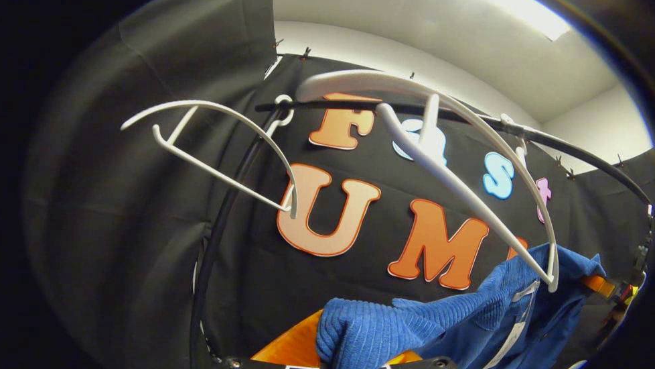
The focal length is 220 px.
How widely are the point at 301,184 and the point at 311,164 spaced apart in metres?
0.090

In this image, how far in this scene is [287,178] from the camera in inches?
28.81

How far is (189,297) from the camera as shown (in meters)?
0.596

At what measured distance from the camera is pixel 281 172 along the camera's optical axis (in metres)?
0.741

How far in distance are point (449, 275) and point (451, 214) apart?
251 millimetres

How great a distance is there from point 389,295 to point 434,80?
1836mm

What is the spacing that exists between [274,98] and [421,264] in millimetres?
932

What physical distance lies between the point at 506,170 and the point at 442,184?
41.5cm

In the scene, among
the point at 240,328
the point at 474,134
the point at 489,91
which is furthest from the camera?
the point at 489,91

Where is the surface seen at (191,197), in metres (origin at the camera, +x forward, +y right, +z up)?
(0.619, -0.458, -0.037)

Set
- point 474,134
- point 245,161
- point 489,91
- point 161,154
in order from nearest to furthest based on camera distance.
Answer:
1. point 245,161
2. point 161,154
3. point 474,134
4. point 489,91

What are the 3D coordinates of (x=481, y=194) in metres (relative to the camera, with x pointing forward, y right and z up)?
(0.700, 0.614, -0.030)

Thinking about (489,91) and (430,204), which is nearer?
(430,204)

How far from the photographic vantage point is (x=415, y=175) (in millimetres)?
713

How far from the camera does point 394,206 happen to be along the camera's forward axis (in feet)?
2.228

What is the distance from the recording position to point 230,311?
0.631m

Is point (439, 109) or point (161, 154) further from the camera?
point (161, 154)

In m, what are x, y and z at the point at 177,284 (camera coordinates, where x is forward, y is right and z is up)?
(0.533, -0.536, -0.370)

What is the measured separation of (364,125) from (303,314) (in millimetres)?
802

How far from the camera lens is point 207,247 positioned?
0.247 m

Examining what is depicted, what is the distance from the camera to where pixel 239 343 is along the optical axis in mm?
588

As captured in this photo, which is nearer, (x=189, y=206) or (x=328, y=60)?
(x=189, y=206)

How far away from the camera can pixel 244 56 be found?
655 mm
